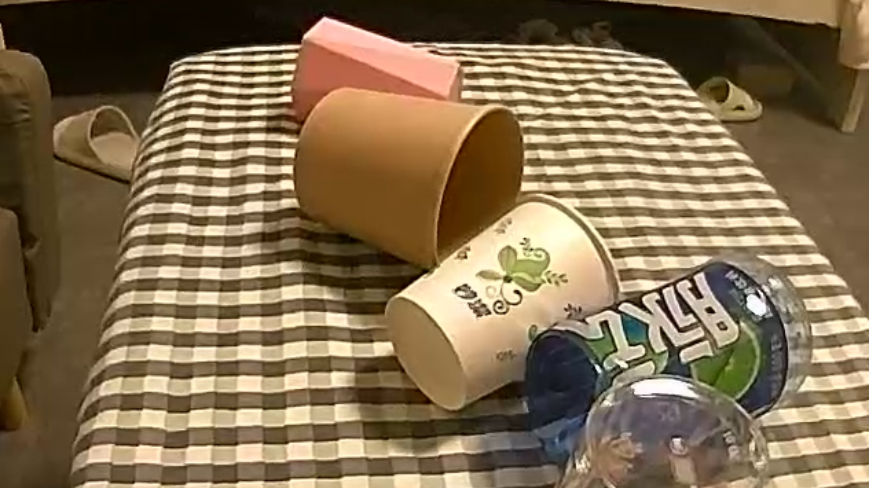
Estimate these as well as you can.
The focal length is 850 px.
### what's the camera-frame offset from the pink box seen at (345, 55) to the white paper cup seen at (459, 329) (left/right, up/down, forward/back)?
Right by 37 mm; down by 158 mm; back by 175 mm

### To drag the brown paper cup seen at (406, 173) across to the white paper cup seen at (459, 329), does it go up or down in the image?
Down

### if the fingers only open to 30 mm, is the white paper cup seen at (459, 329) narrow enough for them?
No

